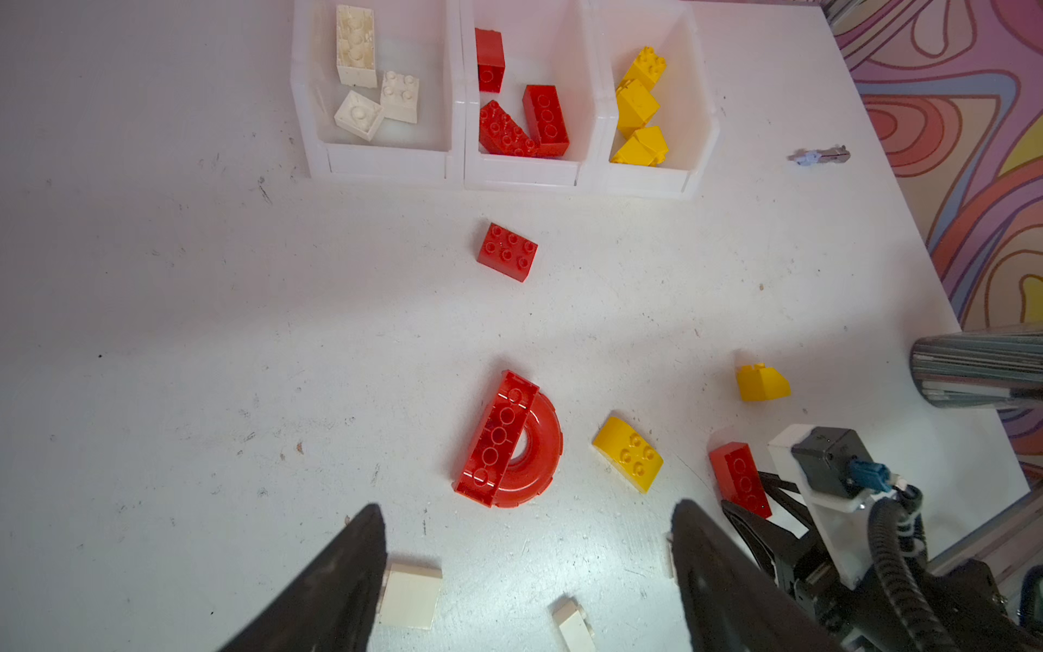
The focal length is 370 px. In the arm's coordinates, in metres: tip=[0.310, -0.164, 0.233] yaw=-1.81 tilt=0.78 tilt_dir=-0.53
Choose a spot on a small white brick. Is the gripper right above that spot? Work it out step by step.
Small white brick: pixel (400, 89)
Going straight down, the gripper lands at: (450, 461)
Error right in the picture ≈ -0.062 m
Error up in the picture ≈ 0.306 m
Picture right, in the arm's axes = (cos(yaw), sin(yaw)) = (cos(-1.81), sin(-1.81)) = (-0.237, -0.972)
Picture up, in the arm's axes = (-sin(yaw), cos(yaw)) = (0.972, -0.237)
Move = error right * picture right + error up * picture up = -0.062 * (-0.237, -0.972) + 0.306 * (0.972, -0.237) = (0.312, -0.012) m
New position = tip + move = (0.310, -0.164) + (0.312, -0.012) = (0.622, -0.176) m
Length of the move = sqrt(0.312^2 + (-0.012)^2) = 0.312 m
Lined up (within 0.02 m)? 0.312 >= 0.02, so no
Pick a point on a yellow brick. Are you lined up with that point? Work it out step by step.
Yellow brick: pixel (621, 444)
Going straight down, the gripper lands at: (450, 461)
Error right in the picture ≈ 0.146 m
Error up in the picture ≈ 0.010 m
Picture right, in the arm's axes = (cos(yaw), sin(yaw)) = (cos(-1.81), sin(-1.81)) = (-0.237, -0.972)
Picture up, in the arm's axes = (-sin(yaw), cos(yaw)) = (0.972, -0.237)
Move = error right * picture right + error up * picture up = 0.146 * (-0.237, -0.972) + 0.010 * (0.972, -0.237) = (-0.025, -0.144) m
New position = tip + move = (0.310, -0.164) + (-0.025, -0.144) = (0.285, -0.308) m
Length of the move = sqrt((-0.025)^2 + (-0.144)^2) = 0.146 m
Lined up (within 0.02 m)? 0.146 >= 0.02, so no
